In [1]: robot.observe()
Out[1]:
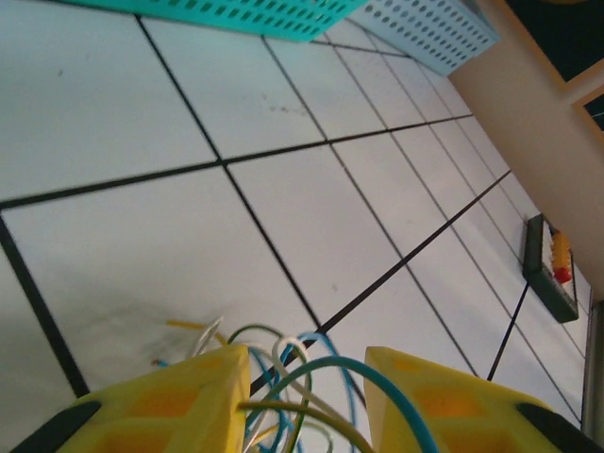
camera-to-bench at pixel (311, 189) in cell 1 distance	23.2cm
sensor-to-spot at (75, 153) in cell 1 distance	14.8cm
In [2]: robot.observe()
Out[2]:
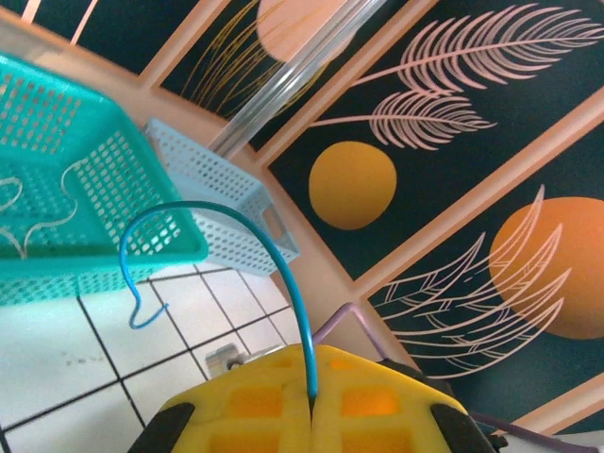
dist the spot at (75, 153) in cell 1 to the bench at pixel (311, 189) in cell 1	12.8cm
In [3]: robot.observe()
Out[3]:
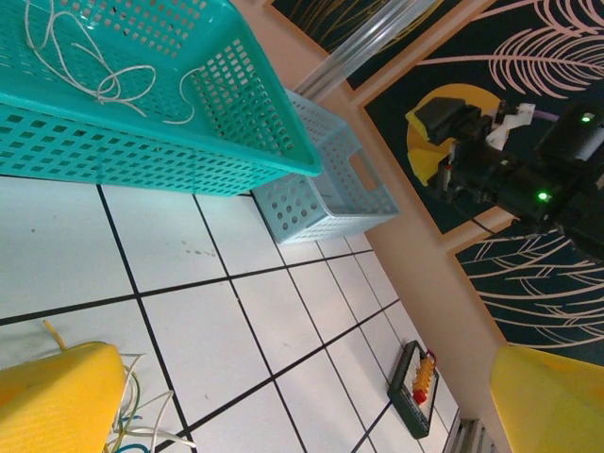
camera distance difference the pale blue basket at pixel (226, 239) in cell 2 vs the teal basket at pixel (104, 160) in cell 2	9.6cm
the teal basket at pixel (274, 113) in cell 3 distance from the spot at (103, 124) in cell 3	25.7cm
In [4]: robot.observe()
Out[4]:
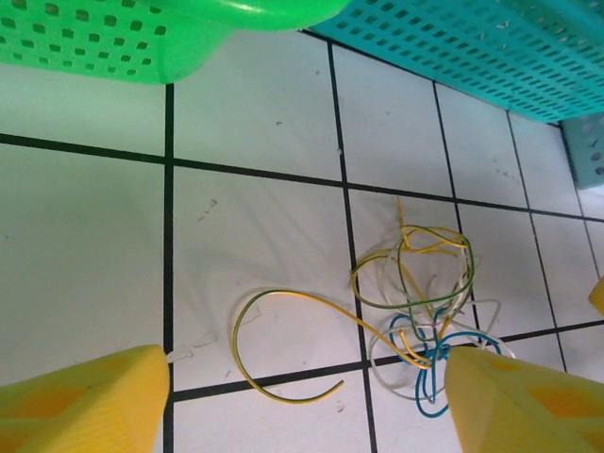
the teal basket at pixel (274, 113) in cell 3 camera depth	42.5cm
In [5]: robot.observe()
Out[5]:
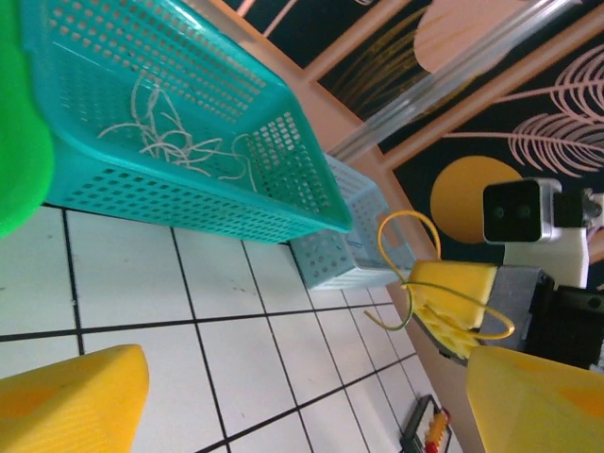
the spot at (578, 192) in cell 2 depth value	59.8cm
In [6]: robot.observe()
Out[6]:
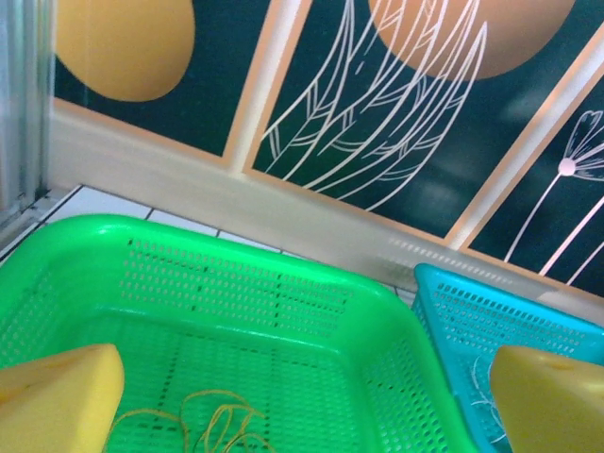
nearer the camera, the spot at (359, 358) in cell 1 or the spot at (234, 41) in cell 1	the spot at (359, 358) in cell 1
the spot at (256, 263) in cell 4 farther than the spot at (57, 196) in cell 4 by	3.6cm
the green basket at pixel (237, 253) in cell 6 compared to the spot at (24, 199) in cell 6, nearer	the green basket at pixel (237, 253) in cell 6
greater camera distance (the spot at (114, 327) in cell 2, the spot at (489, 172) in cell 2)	the spot at (489, 172) in cell 2
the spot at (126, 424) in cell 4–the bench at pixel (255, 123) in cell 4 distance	15.7cm
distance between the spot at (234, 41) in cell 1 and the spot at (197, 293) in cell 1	18.3cm
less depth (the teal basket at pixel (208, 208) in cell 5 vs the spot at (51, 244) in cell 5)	the spot at (51, 244) in cell 5
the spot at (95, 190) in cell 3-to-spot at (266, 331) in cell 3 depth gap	6.8cm
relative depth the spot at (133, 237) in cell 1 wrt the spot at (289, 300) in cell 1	-3.4cm
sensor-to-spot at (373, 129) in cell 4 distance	24.3cm
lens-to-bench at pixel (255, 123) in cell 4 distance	19.7cm
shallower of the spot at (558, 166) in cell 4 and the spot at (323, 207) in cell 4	the spot at (323, 207) in cell 4
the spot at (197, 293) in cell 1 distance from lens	15.4cm
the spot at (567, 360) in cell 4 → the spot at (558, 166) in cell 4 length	18.9cm
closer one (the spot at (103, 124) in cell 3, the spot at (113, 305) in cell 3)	the spot at (103, 124) in cell 3
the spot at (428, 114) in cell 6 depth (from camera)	46.7cm
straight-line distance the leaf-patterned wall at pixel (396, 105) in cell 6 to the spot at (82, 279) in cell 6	39.6cm
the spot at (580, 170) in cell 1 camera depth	55.0cm
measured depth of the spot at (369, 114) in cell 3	77.1cm
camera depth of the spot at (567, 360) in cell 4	29.5cm
